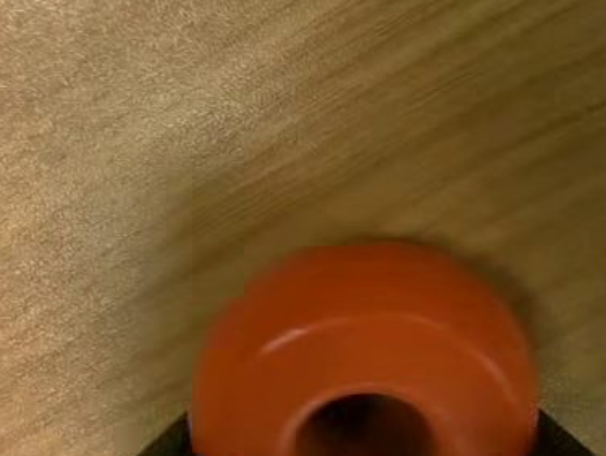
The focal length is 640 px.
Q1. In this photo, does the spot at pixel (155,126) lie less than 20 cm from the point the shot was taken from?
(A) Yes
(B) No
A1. (A)

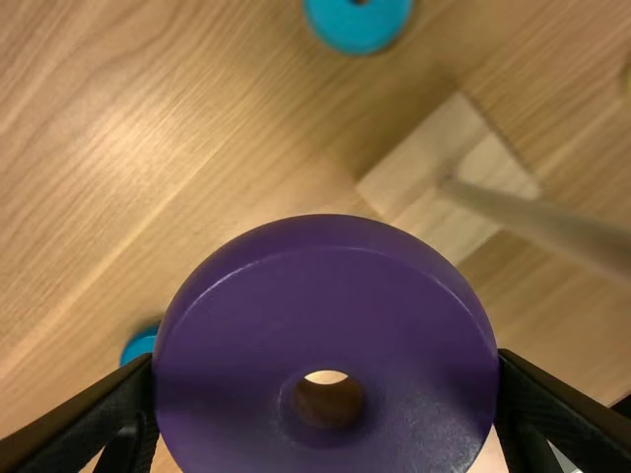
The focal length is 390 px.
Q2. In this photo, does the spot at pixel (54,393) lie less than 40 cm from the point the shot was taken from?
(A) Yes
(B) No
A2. (A)

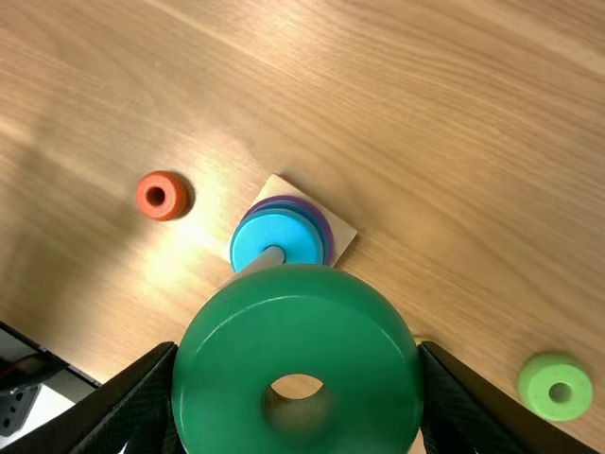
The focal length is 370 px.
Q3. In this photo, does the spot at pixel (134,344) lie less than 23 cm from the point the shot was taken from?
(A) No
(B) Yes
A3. (A)

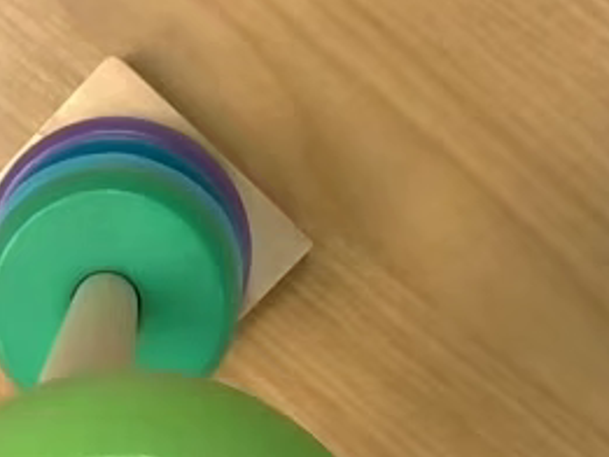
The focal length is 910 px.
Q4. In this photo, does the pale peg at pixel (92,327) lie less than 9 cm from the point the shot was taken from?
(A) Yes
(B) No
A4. (B)

